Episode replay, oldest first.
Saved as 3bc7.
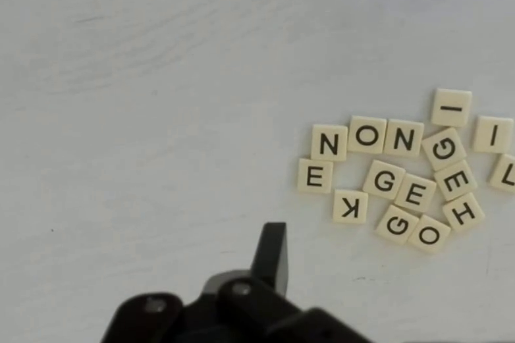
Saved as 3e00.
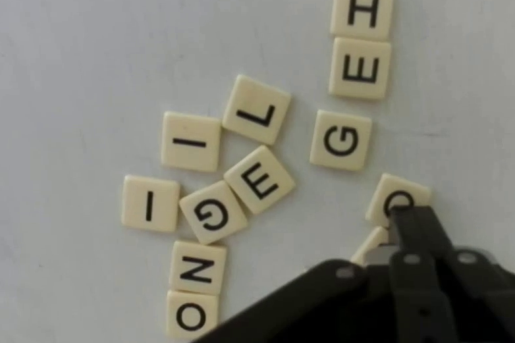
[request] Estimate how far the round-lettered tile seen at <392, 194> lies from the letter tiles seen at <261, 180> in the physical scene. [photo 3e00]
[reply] Roughly 1.9 inches in a straight line.
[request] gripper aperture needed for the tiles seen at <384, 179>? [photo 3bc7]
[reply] That'd be about 0.7 inches.
